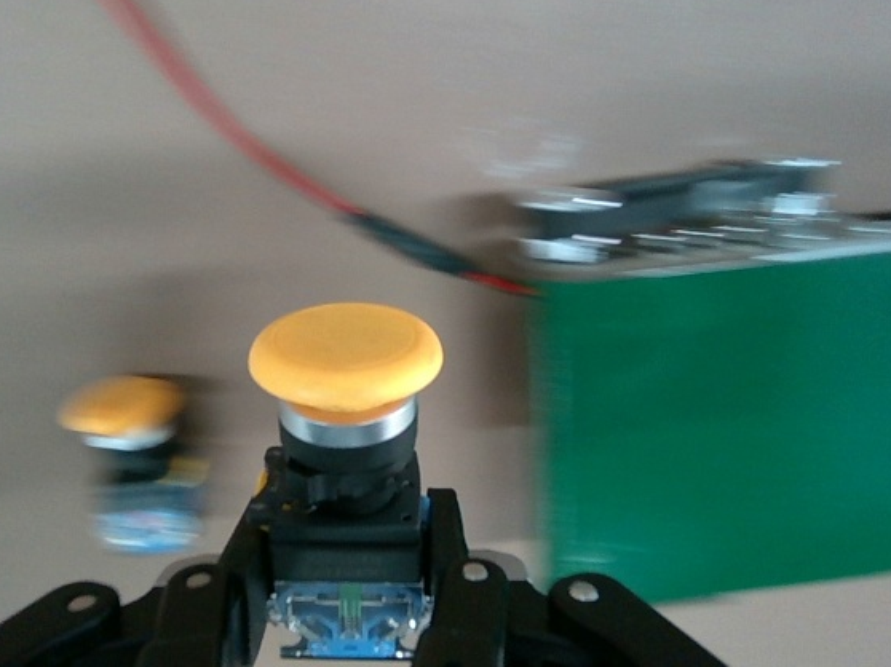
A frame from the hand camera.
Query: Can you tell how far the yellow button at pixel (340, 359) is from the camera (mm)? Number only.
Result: 117
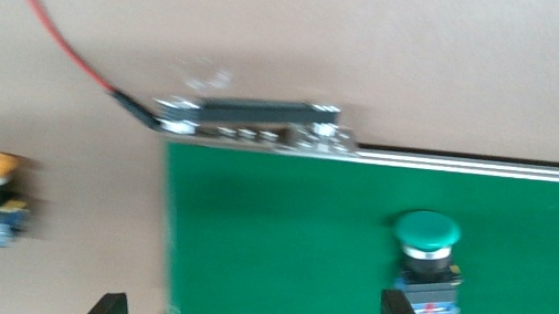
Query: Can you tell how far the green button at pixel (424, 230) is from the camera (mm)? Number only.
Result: 285
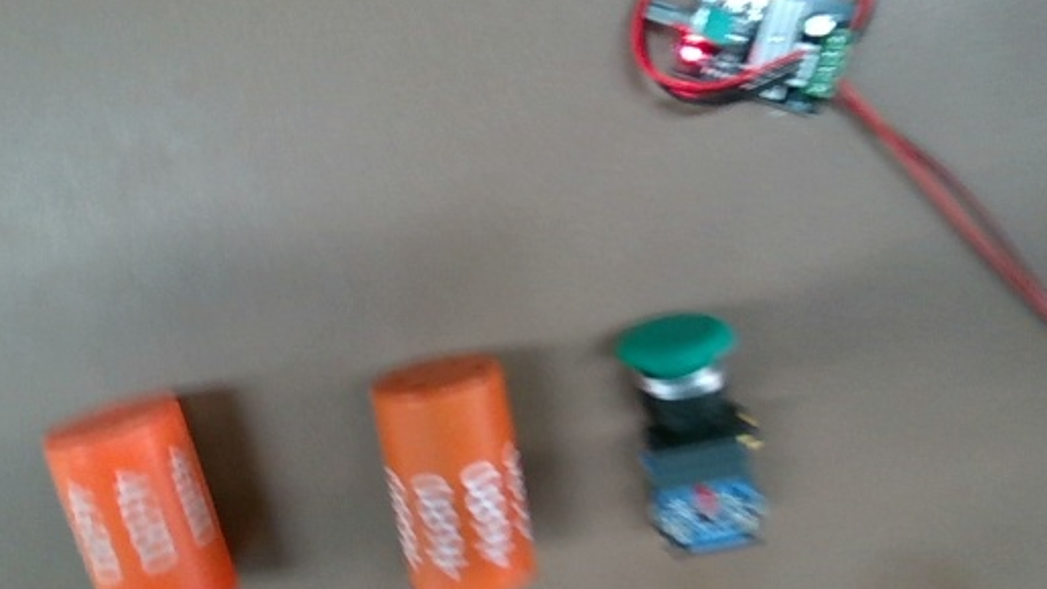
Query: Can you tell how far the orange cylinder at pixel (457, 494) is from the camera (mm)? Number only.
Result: 258
